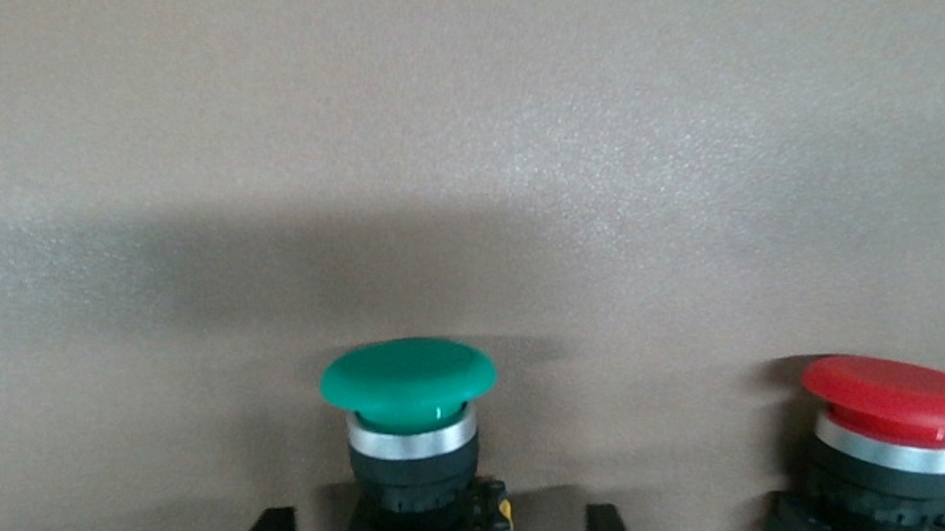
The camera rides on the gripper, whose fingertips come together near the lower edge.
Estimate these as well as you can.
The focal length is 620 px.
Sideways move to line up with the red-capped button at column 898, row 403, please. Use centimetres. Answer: 9.9 centimetres to the right.
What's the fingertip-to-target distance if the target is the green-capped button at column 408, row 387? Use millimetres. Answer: 56 millimetres.
